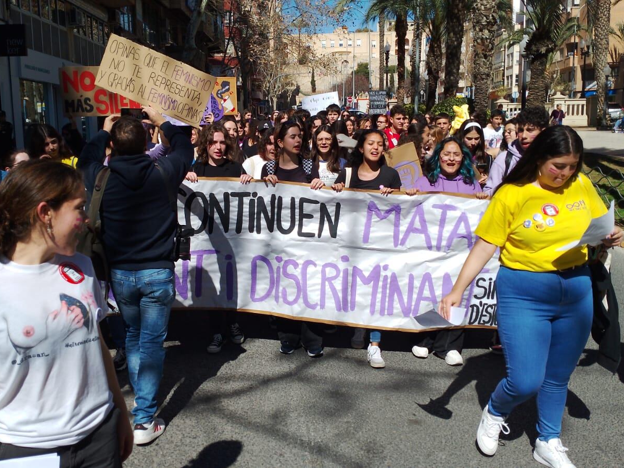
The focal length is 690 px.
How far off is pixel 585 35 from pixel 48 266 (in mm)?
70623

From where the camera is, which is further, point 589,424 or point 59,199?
point 589,424

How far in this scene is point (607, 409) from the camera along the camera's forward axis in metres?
4.48

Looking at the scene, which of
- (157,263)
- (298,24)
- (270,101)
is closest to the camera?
(157,263)

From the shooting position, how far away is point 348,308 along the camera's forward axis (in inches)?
219

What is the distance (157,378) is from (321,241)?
2.03 m

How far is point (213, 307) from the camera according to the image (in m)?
5.69

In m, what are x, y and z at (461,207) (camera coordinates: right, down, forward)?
(1.18, -0.21, 5.52)

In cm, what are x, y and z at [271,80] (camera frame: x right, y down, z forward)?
(-297, -1131, 5080)

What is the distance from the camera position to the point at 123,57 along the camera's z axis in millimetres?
5421

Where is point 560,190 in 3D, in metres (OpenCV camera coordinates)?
(1.27, -0.22, 3.59)

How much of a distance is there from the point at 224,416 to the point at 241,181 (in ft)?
6.76

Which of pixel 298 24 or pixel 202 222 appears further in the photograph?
pixel 298 24

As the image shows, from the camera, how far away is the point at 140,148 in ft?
12.7

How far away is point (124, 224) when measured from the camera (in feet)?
12.8

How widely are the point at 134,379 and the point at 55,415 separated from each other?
80.5 inches

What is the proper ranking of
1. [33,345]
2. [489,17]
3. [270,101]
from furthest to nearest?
[270,101] > [489,17] > [33,345]

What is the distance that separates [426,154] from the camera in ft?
28.1

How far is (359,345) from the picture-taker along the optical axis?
5708 mm

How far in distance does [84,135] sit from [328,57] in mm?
20064

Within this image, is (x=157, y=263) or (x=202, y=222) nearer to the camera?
(x=157, y=263)

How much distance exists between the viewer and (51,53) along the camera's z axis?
22.0m

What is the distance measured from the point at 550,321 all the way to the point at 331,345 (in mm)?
2477
